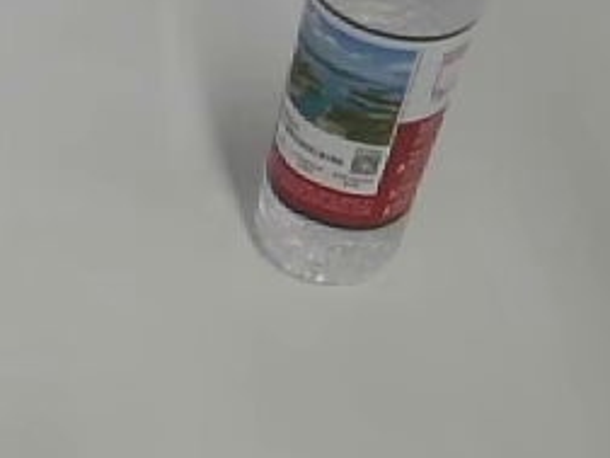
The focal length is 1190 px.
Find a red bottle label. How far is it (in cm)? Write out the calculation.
Position in the image: (364, 102)
Opposite edges: (284, 98), (434, 136)
Span in the image = sqrt((434 - 284)^2 + (136 - 98)^2) = 155 px
Physical span ≈ 5.7 cm
Distance = focal length * physical span / span in the image = 1190 * 5.7 / 155 = 43.8 cm
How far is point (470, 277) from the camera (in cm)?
49.8
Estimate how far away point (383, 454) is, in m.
0.43
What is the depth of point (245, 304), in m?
0.47
